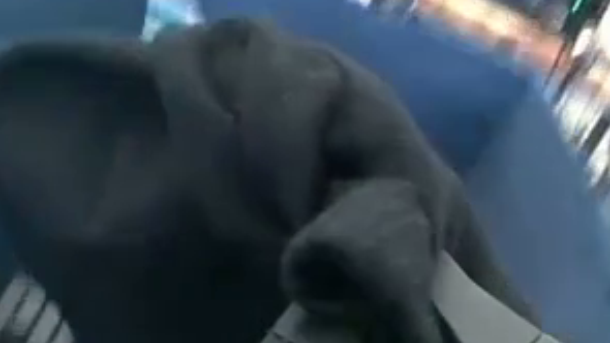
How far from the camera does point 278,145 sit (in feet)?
0.336

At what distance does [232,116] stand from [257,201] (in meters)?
0.015

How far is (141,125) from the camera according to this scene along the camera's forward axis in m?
0.118

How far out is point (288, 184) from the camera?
101mm

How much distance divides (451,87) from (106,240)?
287 mm

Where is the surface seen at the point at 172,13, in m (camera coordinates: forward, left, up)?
(0.384, 0.075, 0.090)

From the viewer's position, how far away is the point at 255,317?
0.378 feet

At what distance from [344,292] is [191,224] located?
1.55 inches

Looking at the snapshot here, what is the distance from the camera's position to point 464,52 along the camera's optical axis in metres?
0.364

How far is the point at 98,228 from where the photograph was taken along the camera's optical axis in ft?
0.378

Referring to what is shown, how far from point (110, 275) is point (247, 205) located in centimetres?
2.9

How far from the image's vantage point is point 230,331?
11.8 centimetres

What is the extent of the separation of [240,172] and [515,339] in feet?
0.169

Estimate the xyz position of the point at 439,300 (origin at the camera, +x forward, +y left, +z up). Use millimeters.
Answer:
(84, -17, -16)

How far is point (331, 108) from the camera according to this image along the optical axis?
0.104m

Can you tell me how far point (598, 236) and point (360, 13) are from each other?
0.184 m

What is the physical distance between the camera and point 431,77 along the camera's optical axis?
370 mm

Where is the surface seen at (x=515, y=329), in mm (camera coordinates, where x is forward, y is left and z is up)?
(76, -24, -18)
